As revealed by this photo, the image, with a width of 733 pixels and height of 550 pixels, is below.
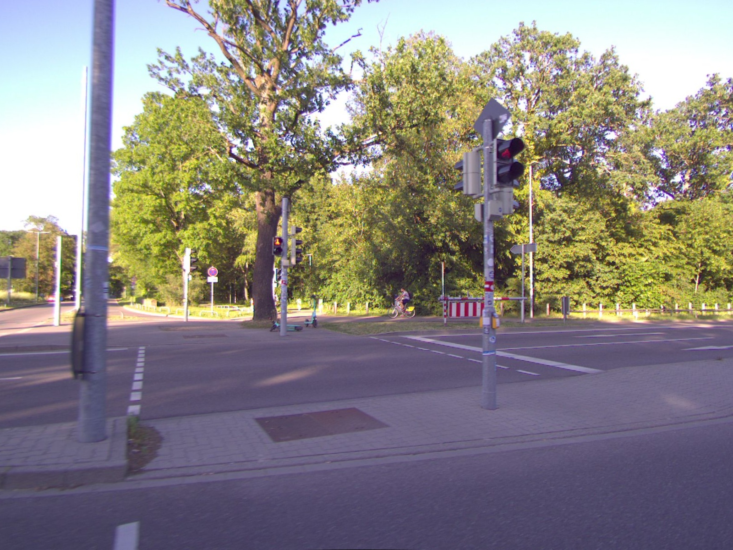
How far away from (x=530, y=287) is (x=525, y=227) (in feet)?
15.1

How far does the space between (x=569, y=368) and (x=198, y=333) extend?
33.1 feet

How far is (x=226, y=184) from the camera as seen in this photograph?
45.5m

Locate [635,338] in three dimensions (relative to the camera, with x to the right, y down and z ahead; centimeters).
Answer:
(834, 189, 1400)

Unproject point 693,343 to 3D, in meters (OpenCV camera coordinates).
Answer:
(9.40, 1.89, 12.98)

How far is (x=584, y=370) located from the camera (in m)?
8.38

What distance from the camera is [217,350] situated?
10218 millimetres

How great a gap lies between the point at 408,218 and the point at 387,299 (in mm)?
6535

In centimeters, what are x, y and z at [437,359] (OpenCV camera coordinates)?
(148, 168, 939)

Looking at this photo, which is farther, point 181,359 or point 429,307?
point 429,307

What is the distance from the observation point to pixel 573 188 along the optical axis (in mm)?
40857

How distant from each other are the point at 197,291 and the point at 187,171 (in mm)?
10945

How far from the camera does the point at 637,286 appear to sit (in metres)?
34.2

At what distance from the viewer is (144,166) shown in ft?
140

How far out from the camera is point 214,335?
13234 millimetres

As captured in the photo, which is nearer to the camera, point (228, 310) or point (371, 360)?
point (371, 360)

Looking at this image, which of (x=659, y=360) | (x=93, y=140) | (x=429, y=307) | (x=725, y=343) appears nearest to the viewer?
(x=93, y=140)

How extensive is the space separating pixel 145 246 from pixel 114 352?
3634cm

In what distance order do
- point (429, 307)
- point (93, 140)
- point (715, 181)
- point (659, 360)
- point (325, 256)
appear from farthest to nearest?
point (715, 181)
point (325, 256)
point (429, 307)
point (659, 360)
point (93, 140)

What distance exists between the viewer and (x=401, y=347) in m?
11.0

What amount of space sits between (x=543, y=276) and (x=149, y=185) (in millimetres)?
41233

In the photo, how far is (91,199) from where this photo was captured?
12.8ft

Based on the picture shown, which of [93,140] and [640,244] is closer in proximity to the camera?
[93,140]
